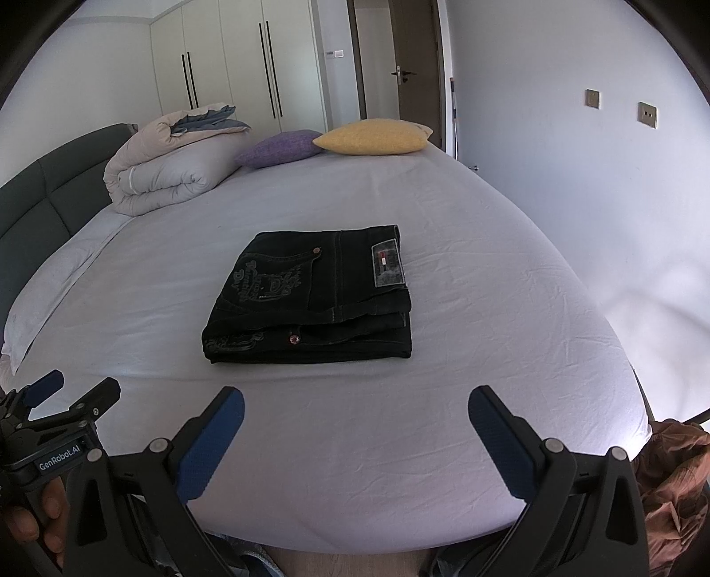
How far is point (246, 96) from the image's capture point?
6.904 feet

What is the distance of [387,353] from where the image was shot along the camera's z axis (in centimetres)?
30.7

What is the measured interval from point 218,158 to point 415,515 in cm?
147.2

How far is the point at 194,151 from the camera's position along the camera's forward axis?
3.139 ft

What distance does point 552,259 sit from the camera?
1.337ft

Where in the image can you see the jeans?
(311, 298)

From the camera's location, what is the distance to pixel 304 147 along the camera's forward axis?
45.48 inches

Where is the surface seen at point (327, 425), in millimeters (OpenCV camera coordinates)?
(-27, 118, 261)

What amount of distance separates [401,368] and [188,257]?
0.582m

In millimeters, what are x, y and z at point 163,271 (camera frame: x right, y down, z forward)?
(-476, -94, 561)

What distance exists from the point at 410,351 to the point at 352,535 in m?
0.205

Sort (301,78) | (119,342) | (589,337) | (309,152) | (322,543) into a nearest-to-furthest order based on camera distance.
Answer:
(322,543)
(589,337)
(119,342)
(309,152)
(301,78)

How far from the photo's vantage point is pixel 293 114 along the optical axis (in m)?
2.364

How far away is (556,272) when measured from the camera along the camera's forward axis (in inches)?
15.11

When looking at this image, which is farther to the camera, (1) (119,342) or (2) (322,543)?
(1) (119,342)

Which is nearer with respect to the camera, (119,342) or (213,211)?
(119,342)

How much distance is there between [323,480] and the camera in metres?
0.219

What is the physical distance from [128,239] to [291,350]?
1.066 m
